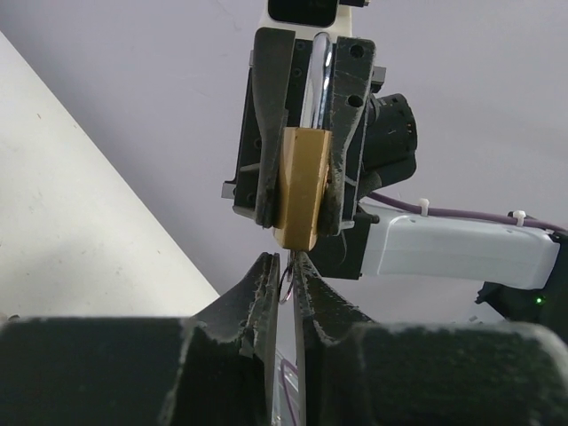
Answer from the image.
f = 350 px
> What's the range from the camera to the spot at (67, 173)? [centimetres]
43.1 centimetres
> What's the range from the camera to the spot at (499, 39)? [centimetres]
54.9 centimetres
> What's the range from the camera to the spot at (168, 299)? [centimetres]
46.8 centimetres
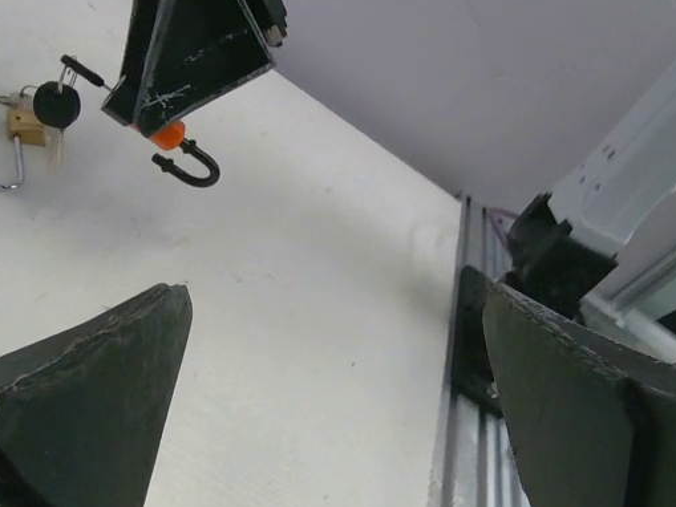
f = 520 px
> What's the range from the camera to the spot at (433, 105)? [centimetres]
72.7 centimetres
> What's the range from the camera to the spot at (675, 384)? [centimetres]
7.9 centimetres
> What's the range from the camera to the spot at (582, 226)? [centimetres]
41.6 centimetres
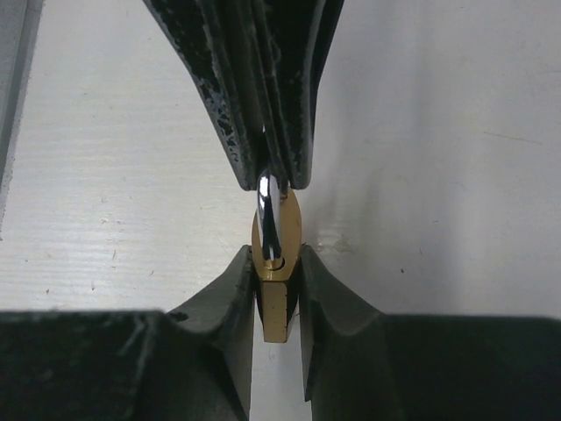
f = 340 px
> What's the range from the camera to the spot at (472, 132)? [centimetres]
15.6 centimetres
> What's the range from the camera to the spot at (105, 84)? [centimetres]
20.1 centimetres
> What's the range from the camera to the spot at (387, 133)? [centimetres]
16.4 centimetres
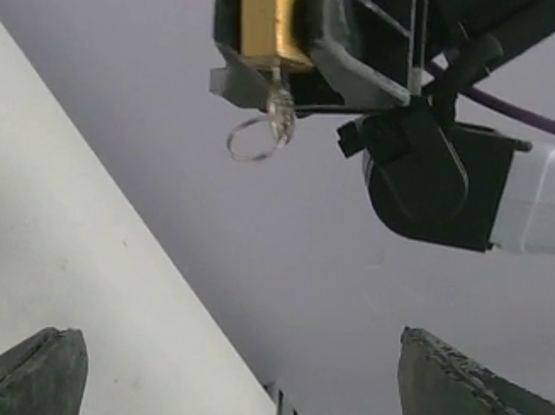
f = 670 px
> What's the range from the camera to the spot at (421, 163)? [centimetres]
31.3 centimetres
> What's the range from the camera to the spot at (33, 351)? [centimetres]
11.8 centimetres
> What's the range from the camera to the spot at (114, 331)? [centimetres]
45.6 centimetres
